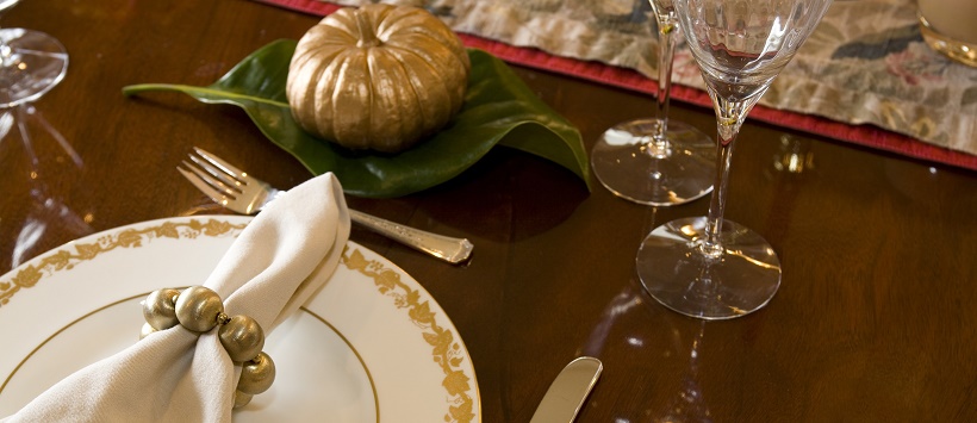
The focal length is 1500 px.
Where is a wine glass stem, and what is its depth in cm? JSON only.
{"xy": [721, 182], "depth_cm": 76.4}
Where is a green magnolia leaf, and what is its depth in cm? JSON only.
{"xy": [416, 165], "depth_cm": 85.0}
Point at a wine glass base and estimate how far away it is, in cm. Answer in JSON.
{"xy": [707, 272], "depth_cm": 78.9}
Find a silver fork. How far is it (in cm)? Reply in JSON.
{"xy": [262, 194], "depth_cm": 82.7}
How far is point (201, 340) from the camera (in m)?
0.669
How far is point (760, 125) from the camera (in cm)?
90.0
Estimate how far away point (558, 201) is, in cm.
83.3
